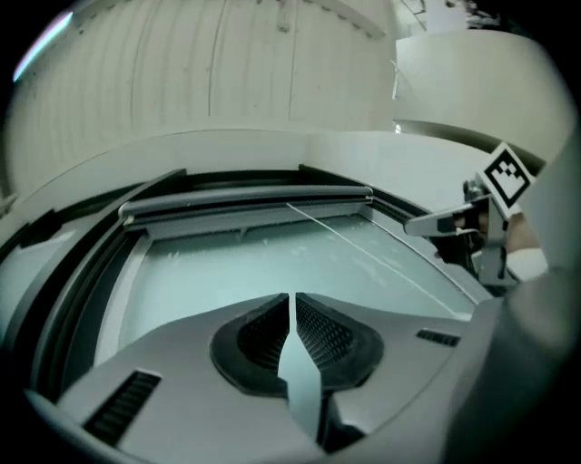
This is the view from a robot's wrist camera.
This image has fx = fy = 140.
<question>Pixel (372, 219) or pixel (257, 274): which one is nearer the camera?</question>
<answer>pixel (257, 274)</answer>
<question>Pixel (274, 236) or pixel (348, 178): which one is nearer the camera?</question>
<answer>pixel (274, 236)</answer>
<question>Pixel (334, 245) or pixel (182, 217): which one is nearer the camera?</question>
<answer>pixel (182, 217)</answer>
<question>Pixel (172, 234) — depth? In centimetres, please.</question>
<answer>29.1 cm</answer>
